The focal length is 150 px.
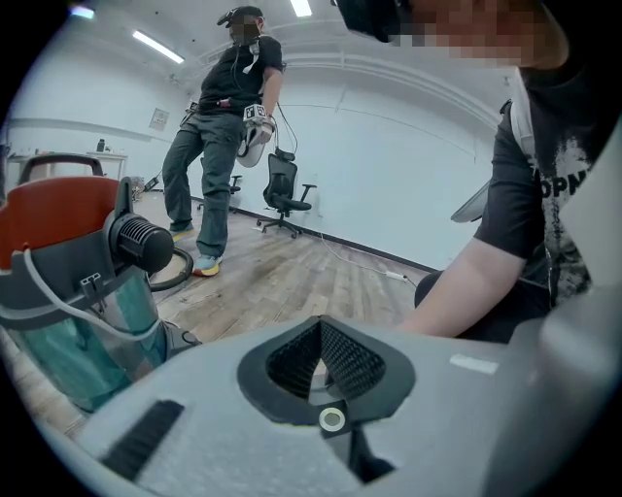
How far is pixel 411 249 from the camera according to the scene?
2102 mm

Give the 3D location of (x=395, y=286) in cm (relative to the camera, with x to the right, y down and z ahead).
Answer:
(69.7, 36.0, 116.9)

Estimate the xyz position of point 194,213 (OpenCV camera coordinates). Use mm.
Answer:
(-1788, -488, 1793)

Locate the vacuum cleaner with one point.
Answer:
(78, 282)

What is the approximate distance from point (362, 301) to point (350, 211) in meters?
1.661

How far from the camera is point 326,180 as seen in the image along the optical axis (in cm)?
219.3

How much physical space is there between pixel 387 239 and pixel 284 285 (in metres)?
1.916

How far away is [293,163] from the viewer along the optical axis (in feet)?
6.943

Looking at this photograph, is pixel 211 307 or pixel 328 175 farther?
pixel 328 175

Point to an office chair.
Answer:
(287, 194)

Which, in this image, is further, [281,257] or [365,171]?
[365,171]

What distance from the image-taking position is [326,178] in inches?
85.97

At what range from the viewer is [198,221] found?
4.859 feet

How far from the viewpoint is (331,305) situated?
0.719 m

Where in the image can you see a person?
(229, 106)

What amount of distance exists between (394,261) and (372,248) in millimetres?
389

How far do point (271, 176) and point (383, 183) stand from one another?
1620mm

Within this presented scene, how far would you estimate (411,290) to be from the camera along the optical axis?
1.167m

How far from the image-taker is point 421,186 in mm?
1868

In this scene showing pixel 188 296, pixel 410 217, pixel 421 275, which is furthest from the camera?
pixel 410 217
